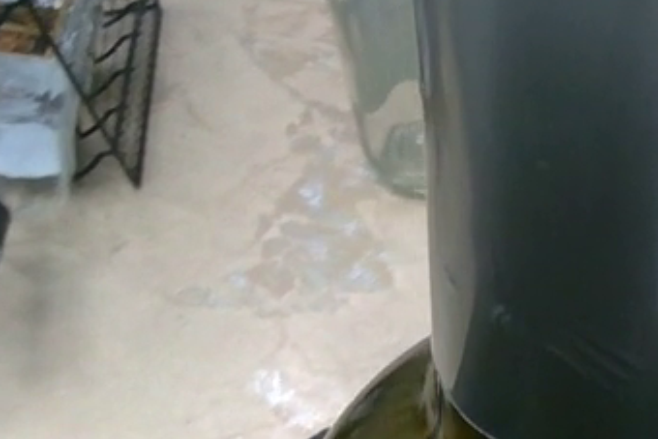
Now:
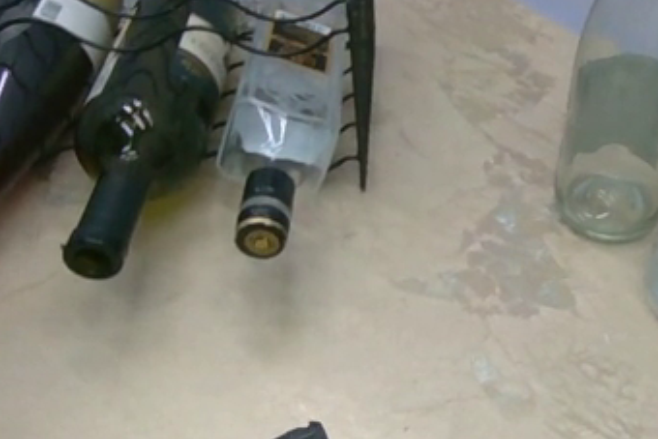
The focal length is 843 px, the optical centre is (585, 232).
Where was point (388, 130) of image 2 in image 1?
[172, 107]
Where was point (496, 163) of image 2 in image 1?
[302, 124]
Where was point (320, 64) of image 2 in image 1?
[39, 47]
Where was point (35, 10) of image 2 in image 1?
out of view
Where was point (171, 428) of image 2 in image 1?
out of view
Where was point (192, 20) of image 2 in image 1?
out of view
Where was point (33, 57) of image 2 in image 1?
out of view
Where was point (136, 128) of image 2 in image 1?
out of view
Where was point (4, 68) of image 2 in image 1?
out of view
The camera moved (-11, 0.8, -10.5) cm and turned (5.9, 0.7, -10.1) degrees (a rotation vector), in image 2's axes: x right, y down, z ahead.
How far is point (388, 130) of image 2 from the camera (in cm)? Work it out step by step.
In image 1: (172, 107)
Lens distortion: small
Corrected for the turn = (172, 107) rotated by (-5.9, -0.7, 10.1) degrees = (186, 123)
Shift in x = 186 - 388 = -202 px
Pixels from centre = 186 - 585 = -399 px
Depth = (focal length * move right - pixels from centre * move ahead) / shift = (843 * (-11) - (-399) * (-10.5)) / (-202) = (-9273 - 4189.5) / (-202) = -13462.5 / (-202) = 66.6 cm
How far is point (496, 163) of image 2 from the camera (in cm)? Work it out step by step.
In image 1: (302, 124)
Lens distortion: small
Corrected for the turn = (302, 124) rotated by (-5.9, -0.7, 10.1) degrees = (309, 162)
Shift in x = 309 - 496 = -187 px
Pixels from centre = 309 - 585 = -276 px
Depth = (focal length * move right - pixels from centre * move ahead) / shift = (843 * (-11) - (-276) * (-10.5)) / (-187) = (-9273 - 2898) / (-187) = -12171 / (-187) = 65.1 cm
